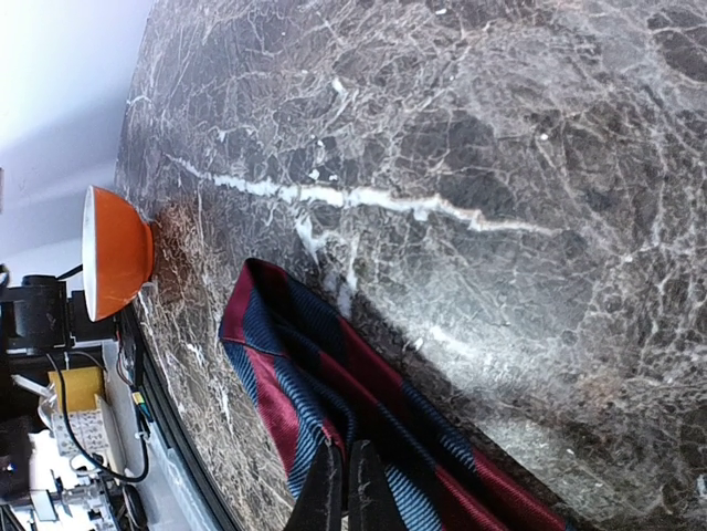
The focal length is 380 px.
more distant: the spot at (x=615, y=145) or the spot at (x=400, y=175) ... spot at (x=400, y=175)
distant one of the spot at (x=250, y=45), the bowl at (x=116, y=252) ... bowl at (x=116, y=252)
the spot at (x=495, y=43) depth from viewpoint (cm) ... 8.1
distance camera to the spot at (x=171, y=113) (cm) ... 26.4
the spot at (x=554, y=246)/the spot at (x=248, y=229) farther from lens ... spot at (x=248, y=229)
